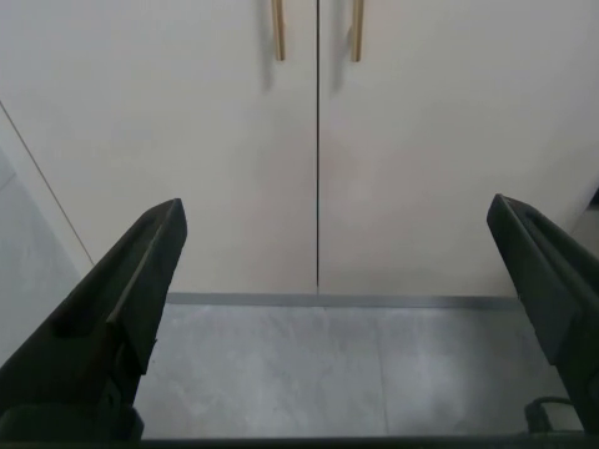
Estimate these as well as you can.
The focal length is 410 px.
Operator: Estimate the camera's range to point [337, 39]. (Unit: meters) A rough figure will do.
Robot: 0.46 m
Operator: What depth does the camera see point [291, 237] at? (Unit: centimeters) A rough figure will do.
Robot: 67 cm
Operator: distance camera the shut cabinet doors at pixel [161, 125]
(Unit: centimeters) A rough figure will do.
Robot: 54 cm
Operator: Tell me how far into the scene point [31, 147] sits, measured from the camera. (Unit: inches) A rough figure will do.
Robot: 22 in
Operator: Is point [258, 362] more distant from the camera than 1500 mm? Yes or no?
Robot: no
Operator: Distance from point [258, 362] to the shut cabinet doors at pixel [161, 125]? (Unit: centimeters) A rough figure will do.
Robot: 48 cm
